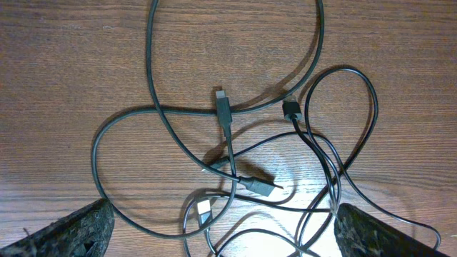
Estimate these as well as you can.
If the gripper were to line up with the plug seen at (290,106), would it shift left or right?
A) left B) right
B

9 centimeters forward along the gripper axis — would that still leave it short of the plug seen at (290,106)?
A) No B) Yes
B

